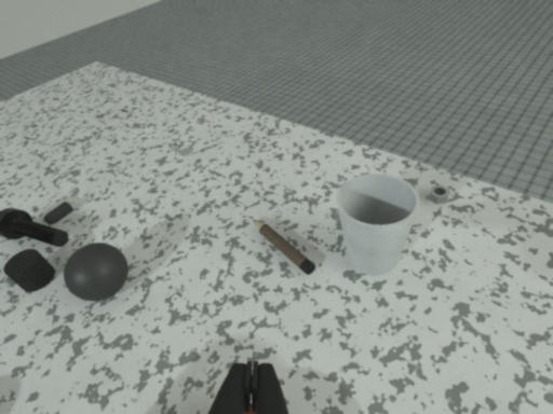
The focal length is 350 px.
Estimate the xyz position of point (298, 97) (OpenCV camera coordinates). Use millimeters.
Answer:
(137, -678, 2163)

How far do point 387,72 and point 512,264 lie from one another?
2187 mm

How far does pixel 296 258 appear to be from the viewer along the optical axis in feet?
1.126

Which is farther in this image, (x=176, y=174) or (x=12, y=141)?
(x=12, y=141)

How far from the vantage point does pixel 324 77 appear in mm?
2325

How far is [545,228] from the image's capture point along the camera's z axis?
34.3cm

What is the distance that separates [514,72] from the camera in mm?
2017

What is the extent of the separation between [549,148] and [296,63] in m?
1.679

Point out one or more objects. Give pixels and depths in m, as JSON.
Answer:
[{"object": "ball", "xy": [95, 272], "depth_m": 0.319}, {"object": "plug", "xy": [62, 210], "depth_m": 0.452}, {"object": "nut", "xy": [439, 194], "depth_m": 0.396}, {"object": "marker", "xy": [286, 248], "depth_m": 0.353}, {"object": "coin", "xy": [186, 151], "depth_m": 0.533}, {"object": "cup", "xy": [376, 209], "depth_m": 0.338}]

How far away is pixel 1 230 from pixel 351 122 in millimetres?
1697

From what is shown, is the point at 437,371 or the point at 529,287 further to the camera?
the point at 529,287

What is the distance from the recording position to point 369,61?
2400 millimetres

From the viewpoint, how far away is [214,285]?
0.348 meters

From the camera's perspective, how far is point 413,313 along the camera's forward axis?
0.979ft

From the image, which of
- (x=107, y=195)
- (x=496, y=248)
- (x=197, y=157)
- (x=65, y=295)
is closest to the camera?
(x=496, y=248)

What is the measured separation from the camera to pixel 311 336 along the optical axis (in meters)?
0.295

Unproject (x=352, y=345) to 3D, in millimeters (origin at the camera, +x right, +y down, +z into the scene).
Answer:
(62, 113, 285)

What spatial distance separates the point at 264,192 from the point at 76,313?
0.240 meters
